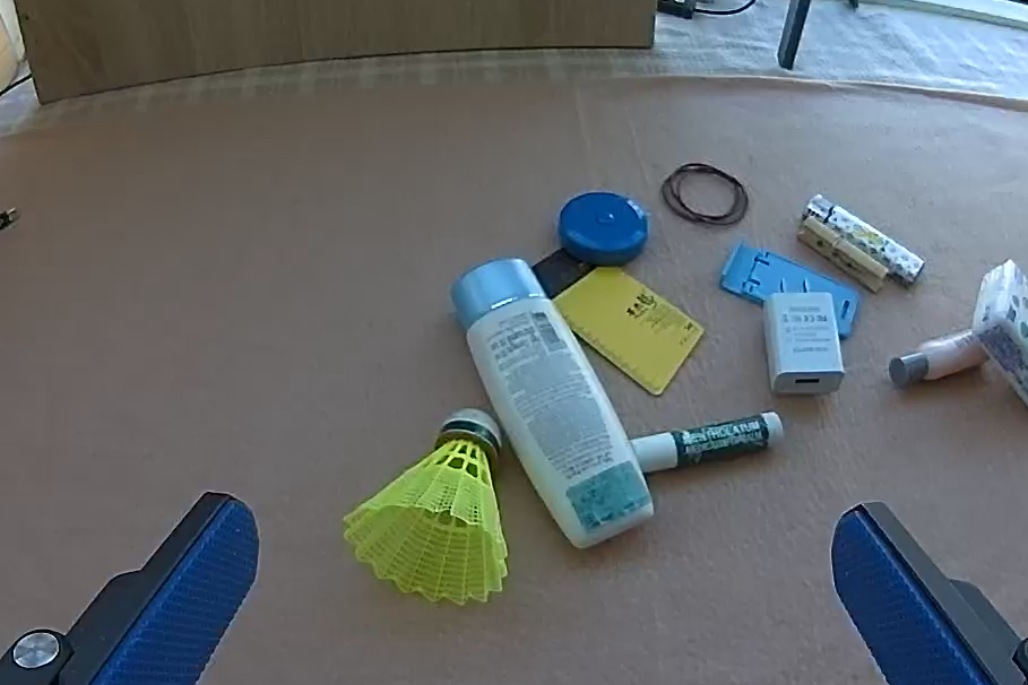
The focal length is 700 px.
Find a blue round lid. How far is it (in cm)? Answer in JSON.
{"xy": [602, 225], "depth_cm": 38.2}
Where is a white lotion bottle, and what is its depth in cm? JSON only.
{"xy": [558, 419], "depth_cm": 28.7}
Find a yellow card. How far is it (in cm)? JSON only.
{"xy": [621, 317], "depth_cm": 35.6}
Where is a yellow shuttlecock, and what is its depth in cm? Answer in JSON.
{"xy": [432, 537], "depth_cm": 23.6}
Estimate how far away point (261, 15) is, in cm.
48.8
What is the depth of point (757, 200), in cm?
42.1
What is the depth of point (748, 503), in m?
0.290
